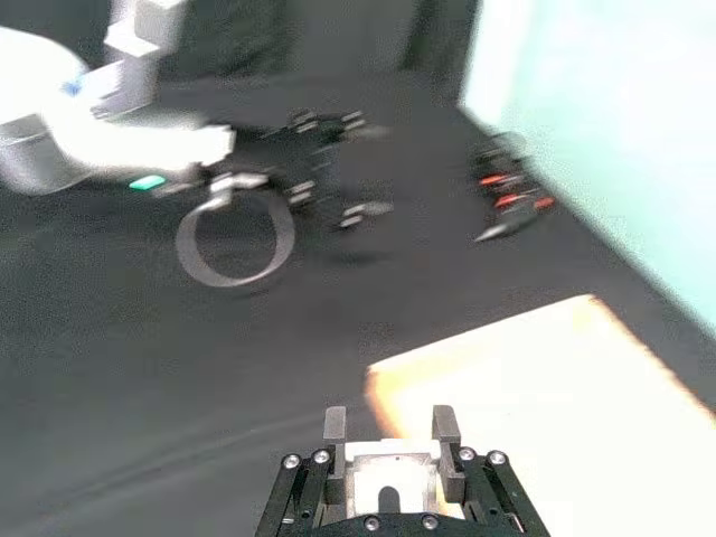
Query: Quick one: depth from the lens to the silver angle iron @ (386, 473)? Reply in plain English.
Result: The silver angle iron @ (386, 473) appears at a camera distance of 14.5 centimeters.
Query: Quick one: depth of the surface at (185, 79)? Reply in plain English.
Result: The surface at (185, 79) appears at a camera distance of 77.7 centimeters.
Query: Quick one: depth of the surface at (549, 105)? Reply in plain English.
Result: The surface at (549, 105) appears at a camera distance of 89.6 centimeters.
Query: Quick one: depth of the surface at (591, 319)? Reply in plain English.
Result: The surface at (591, 319) appears at a camera distance of 37.3 centimeters.
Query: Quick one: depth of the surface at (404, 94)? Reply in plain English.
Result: The surface at (404, 94) appears at a camera distance of 72.0 centimeters.
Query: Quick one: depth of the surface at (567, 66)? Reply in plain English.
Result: The surface at (567, 66) appears at a camera distance of 83.7 centimeters.
